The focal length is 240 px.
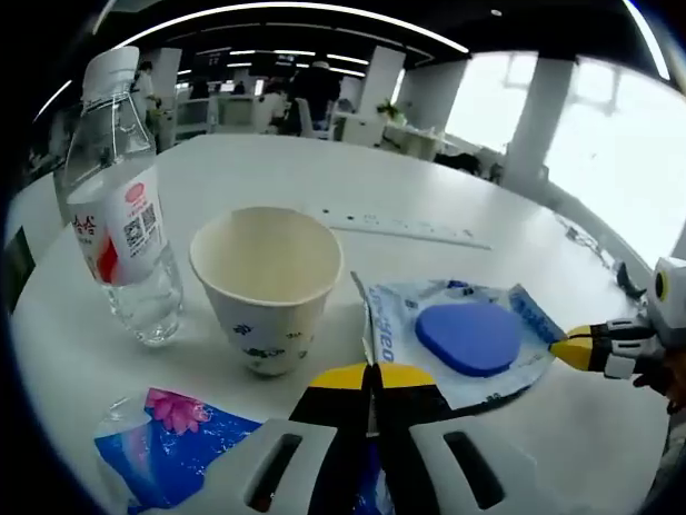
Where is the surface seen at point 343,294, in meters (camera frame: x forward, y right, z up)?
(0.197, 0.000, -0.031)

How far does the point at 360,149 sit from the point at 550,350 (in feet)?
2.35

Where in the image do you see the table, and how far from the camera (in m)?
(319, 168), 0.456 m

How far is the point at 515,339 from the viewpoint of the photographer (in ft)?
0.53

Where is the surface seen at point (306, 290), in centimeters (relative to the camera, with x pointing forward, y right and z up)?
(12.6, -2.0, -1.8)

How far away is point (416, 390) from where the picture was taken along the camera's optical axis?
3.06 inches

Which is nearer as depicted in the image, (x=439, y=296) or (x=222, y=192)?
(x=439, y=296)

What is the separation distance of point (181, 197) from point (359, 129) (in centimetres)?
274.9

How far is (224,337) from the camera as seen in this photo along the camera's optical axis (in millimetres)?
142

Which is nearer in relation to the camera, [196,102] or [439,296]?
[439,296]

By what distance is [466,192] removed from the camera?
0.56m

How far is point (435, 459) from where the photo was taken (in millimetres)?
40

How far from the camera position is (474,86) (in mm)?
2701

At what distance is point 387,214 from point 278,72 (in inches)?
120.44

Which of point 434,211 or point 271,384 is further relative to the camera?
point 434,211

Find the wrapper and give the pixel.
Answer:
(169, 446)

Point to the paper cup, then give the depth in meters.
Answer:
(268, 285), 0.135 meters

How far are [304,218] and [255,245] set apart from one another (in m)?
0.03

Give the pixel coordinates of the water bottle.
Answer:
(121, 201)

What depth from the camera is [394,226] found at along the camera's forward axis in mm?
312

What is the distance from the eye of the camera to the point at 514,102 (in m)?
2.01
